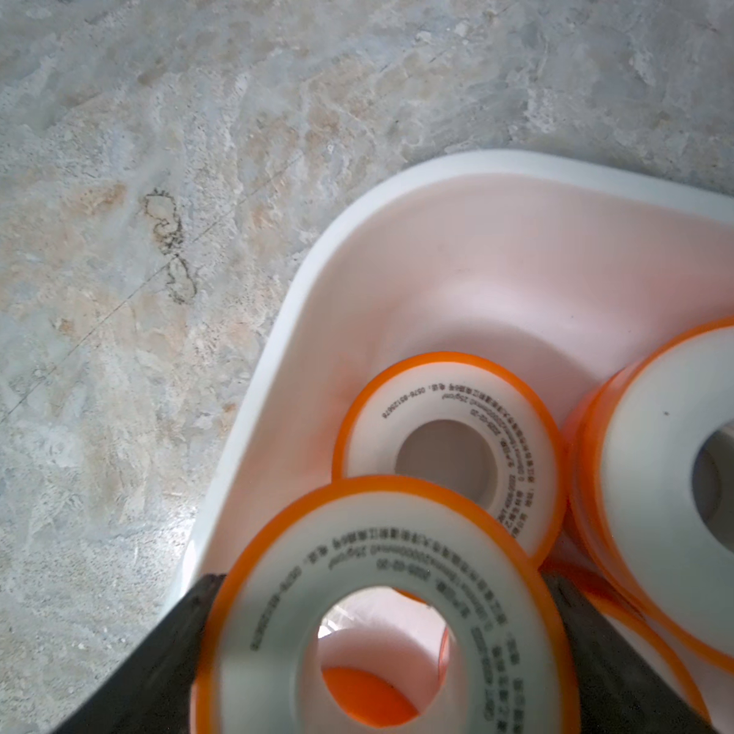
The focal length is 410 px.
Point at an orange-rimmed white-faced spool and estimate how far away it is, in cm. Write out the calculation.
Pixel: (450, 396)
Edge pixels: (358, 396), (560, 483)
Apparent span = √((560 - 358)² + (483 - 396)²) = 220 px
Physical span ≈ 6.1 cm
Depth = focal length × physical span / apparent span = 410 × 6.1 / 220 = 11.4 cm
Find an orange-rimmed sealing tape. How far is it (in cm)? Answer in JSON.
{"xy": [589, 449], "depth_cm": 10.1}
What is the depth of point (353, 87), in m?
0.185
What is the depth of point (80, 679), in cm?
16.8
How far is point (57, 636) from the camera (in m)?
0.173
